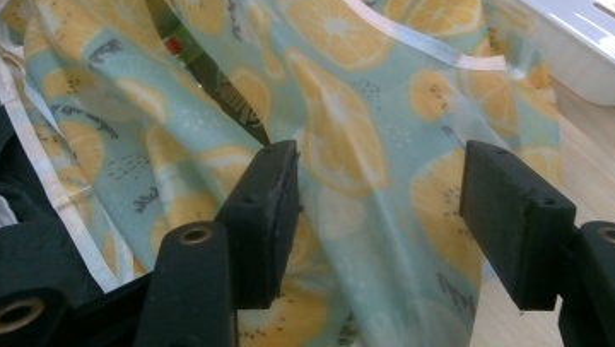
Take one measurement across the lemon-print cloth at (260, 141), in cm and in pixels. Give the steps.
Physical size ≈ 27.3 cm
Edges: (28, 141), (557, 141)
Size in the image = 557 - 28 = 529 px
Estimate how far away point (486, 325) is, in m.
0.165
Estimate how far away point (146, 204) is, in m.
0.174
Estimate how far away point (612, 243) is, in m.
0.064
